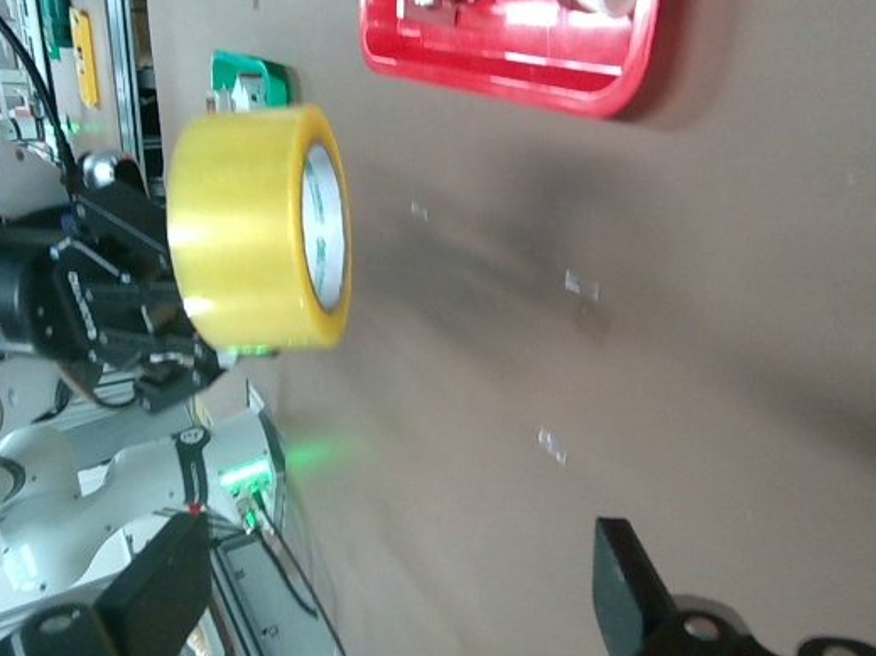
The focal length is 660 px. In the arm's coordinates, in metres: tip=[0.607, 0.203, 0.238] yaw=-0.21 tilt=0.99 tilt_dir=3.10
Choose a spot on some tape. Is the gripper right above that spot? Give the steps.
Tape: pixel (257, 206)
Spot straight below the gripper: (864, 343)
Gap right in the picture ≈ -0.120 m
Gap up in the picture ≈ 0.069 m
Picture right, in the arm's axes = (cos(yaw), sin(yaw)) = (cos(-0.21), sin(-0.21)) = (0.978, -0.208)
Picture up, in the arm's axes = (-sin(yaw), cos(yaw)) = (0.208, 0.978)
Move = gap right × picture right + gap up × picture up = -0.120 × (0.978, -0.208) + 0.069 × (0.208, 0.978) = (-0.103, 0.092) m
New position = tip + move = (0.607, 0.203) + (-0.103, 0.092) = (0.504, 0.295) m
Distance to move = √((-0.103)² + 0.092²) = 0.138 m
Lined up (within 0.02 m)? 0.138 ≥ 0.02, so no
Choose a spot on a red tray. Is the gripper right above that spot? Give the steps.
Red tray: pixel (517, 46)
Spot straight below the gripper: (864, 343)
Gap right in the picture ≈ -0.249 m
Gap up in the picture ≈ 0.149 m
Picture right, in the arm's axes = (cos(yaw), sin(yaw)) = (cos(-0.21), sin(-0.21)) = (0.978, -0.208)
Picture up, in the arm's axes = (-sin(yaw), cos(yaw)) = (0.208, 0.978)
Move = gap right × picture right + gap up × picture up = -0.249 × (0.978, -0.208) + 0.149 × (0.208, 0.978) = (-0.213, 0.198) m
New position = tip + move = (0.607, 0.203) + (-0.213, 0.198) = (0.394, 0.401) m
Distance to move = √((-0.213)² + 0.198²) = 0.291 m
Lined up (within 0.02 m)? 0.291 ≥ 0.02, so no
